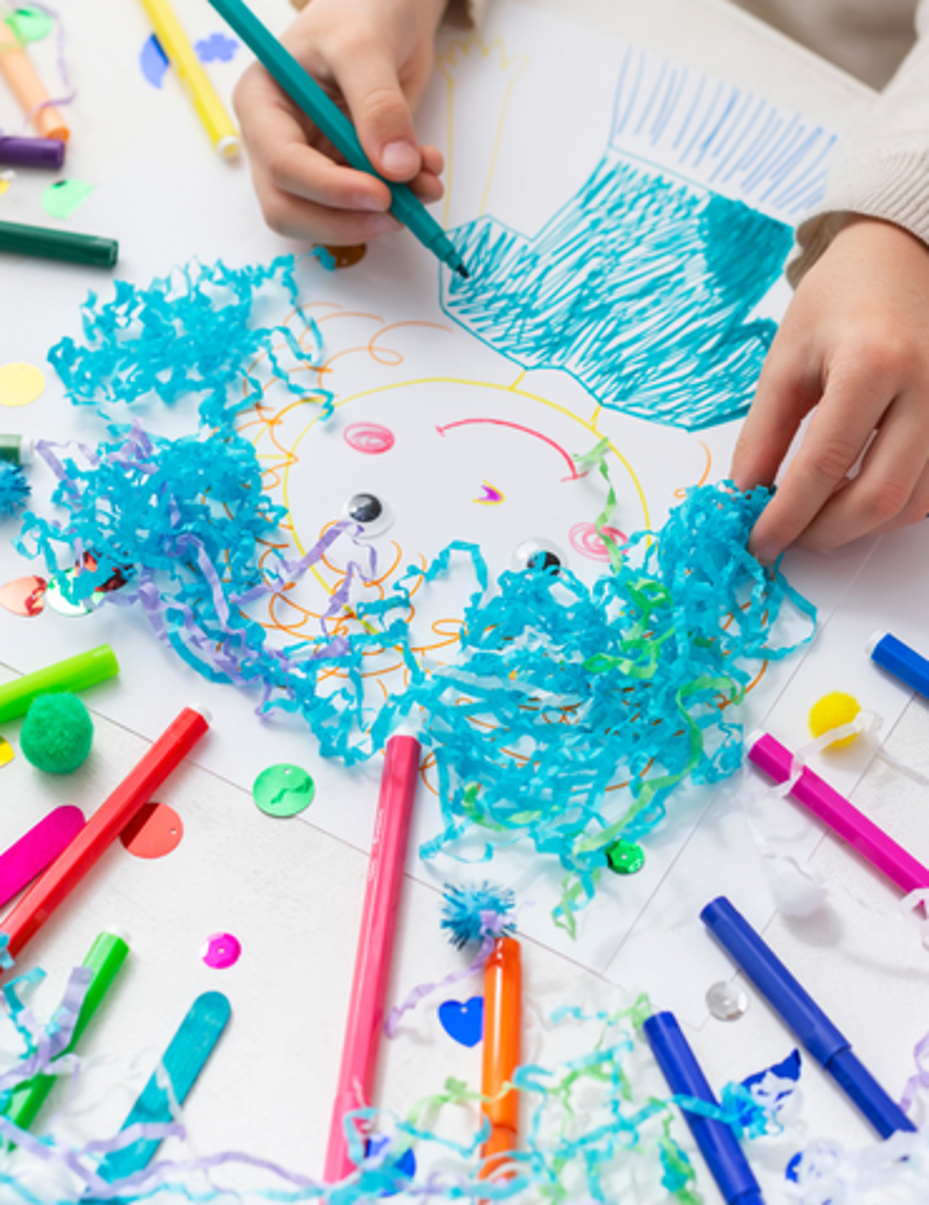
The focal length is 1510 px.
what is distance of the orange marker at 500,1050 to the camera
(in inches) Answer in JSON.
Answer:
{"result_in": 16.4}
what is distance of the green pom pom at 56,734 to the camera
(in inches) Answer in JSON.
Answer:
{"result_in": 17.6}
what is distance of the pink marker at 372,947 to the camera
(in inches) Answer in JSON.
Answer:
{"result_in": 16.7}
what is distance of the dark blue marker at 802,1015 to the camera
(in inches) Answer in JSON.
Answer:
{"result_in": 16.6}
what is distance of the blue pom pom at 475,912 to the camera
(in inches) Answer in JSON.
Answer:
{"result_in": 16.9}
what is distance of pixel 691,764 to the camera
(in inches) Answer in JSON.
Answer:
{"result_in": 18.3}
